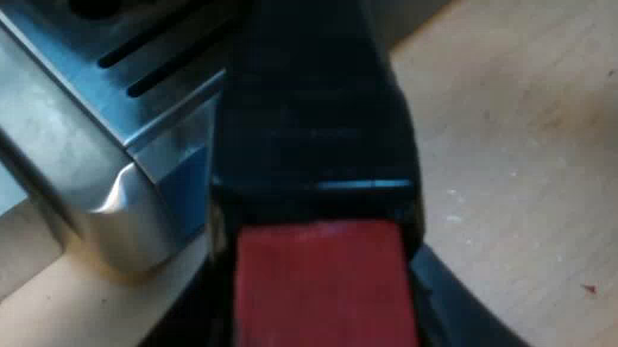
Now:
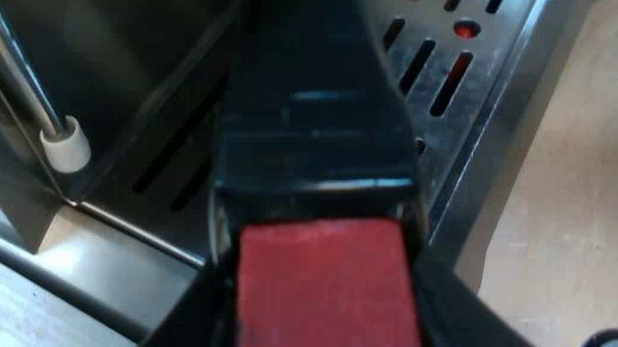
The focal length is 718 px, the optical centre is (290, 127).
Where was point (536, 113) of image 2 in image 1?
[417, 10]
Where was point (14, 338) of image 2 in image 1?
out of view
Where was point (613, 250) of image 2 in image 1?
[446, 161]
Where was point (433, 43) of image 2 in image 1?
out of view
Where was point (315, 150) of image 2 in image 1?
moved
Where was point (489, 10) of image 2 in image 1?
out of view
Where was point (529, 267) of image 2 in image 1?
hidden
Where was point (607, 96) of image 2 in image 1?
[522, 26]
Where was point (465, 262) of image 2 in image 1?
hidden
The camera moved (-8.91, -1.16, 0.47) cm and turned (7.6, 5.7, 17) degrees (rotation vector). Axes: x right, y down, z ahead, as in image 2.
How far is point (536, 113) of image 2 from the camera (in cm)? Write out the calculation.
In image 1: (417, 10)
Lens distortion: small
With the camera's turn undone = (417, 10) rotated by (-7.6, -5.7, -17) degrees = (319, 85)
Disparity in x = 319 - 536 = -217 px
Pixels from centre = 319 - 290 = 29 px
Depth = (focal length · move right - pixels from centre · move ahead) / disparity = (718 · (-8.91) - 29 · 0.47) / (-217) = (-6397.38 - 13.63) / (-217) = -6411.01 / (-217) = 29.5 cm
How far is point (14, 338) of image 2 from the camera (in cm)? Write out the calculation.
In image 1: out of view, so can't triangulate
Depth by eye ≈ 22.6 cm
